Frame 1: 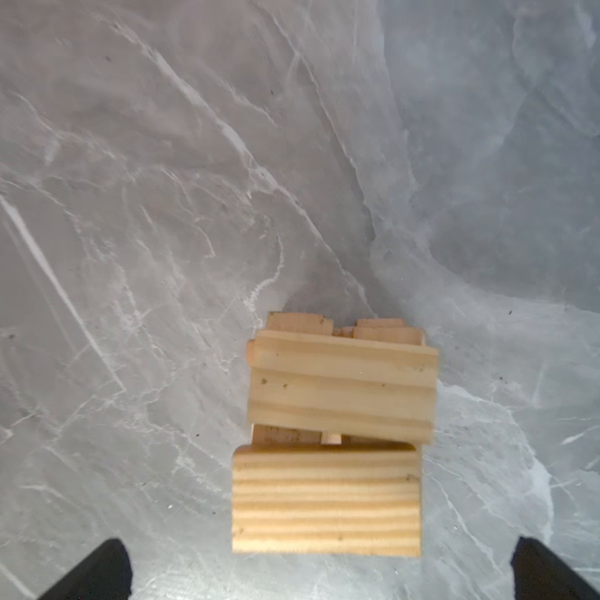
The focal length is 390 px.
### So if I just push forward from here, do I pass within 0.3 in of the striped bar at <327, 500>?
Nope

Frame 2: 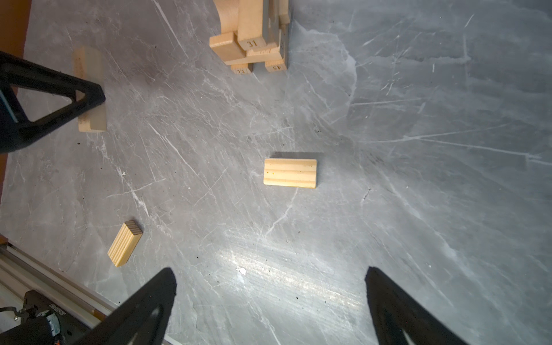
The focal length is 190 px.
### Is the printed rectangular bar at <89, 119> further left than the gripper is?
Yep

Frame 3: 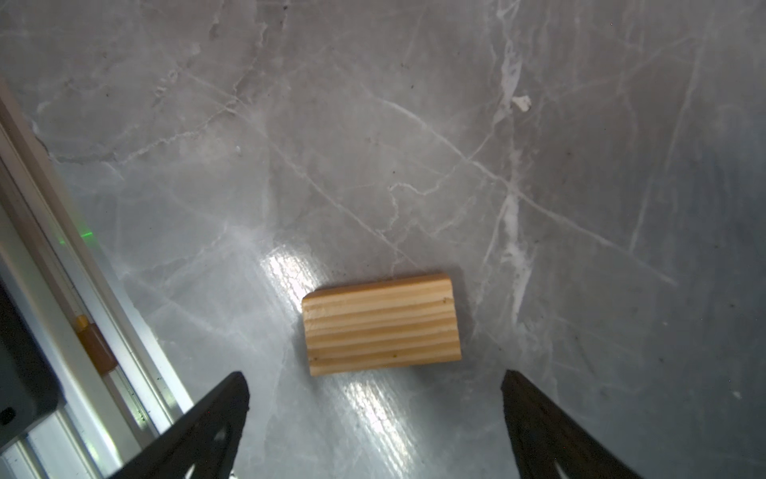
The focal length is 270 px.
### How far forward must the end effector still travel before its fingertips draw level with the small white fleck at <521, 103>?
About 2.4 in, forward only.

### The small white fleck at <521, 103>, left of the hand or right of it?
right

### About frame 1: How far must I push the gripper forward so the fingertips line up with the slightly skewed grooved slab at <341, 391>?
1.7 in or so.

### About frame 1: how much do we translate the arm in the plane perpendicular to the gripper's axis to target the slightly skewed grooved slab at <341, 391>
0.3 in right and 0.6 in up should do it.

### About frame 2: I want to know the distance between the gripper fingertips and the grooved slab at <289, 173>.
About 5.2 in.

